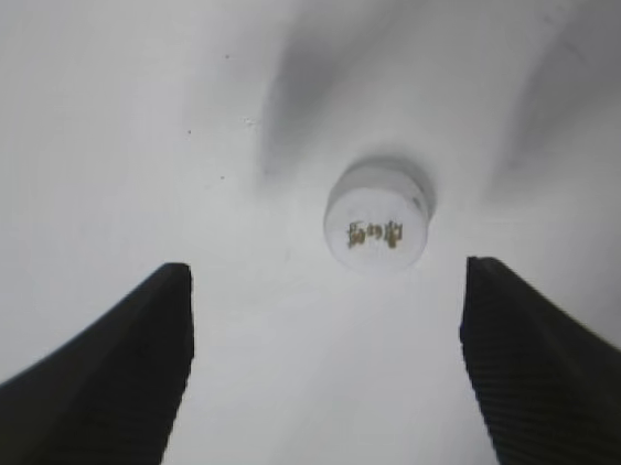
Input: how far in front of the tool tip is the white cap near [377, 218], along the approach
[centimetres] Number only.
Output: 2.8
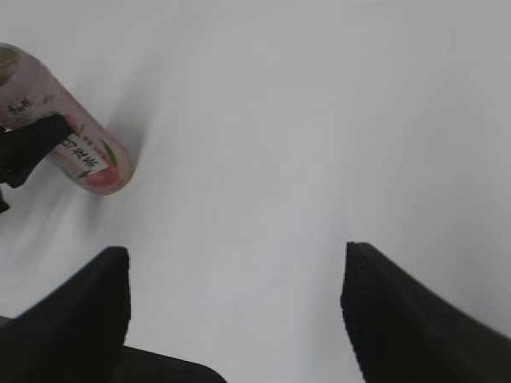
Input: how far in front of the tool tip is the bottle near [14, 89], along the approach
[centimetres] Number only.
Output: 22.5
